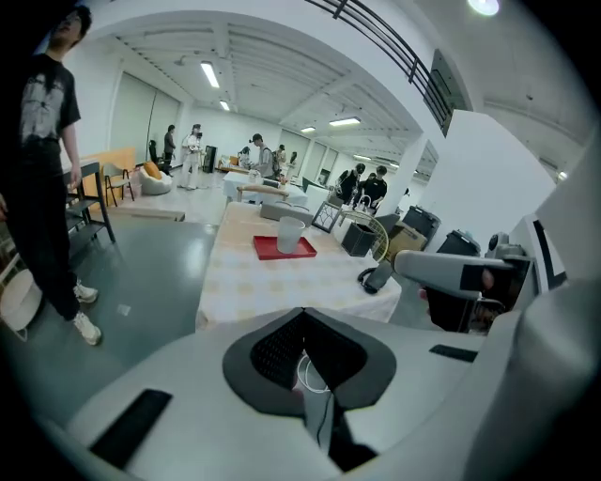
Q: Next, the distance between the surface at (227, 141) and the surface at (362, 117). Report lengths in m. Digits only.
A: 4.6
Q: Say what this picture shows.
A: A gripper faces a table with a checked tablecloth and assorted objects in a bright, open room where several people are standing.
Q: For this image, determine the depth of the surface at (339, 169). Report lengths in m. Digits only.
A: 5.4
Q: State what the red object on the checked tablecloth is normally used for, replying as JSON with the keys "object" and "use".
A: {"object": "tray", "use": "holding or carrying items"}
Q: which one closer to camera, the point seen at (290, 232) or the surface at (227, 141)?
A: point seen at (290, 232)
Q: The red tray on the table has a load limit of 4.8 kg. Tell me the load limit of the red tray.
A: 4.8 kg
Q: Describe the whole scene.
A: A wide, fisheye view shows a large white indoor space with ceiling lights and a gripper in the foreground. A table with a checked cloth holds a red tray with a translucent container on it, along with several other items. A person in dark clothes stands on the left, and more people are gathered around the room in the background.
Q: Range to the surface at (272, 133), in m? Digits only.
A: 4.7
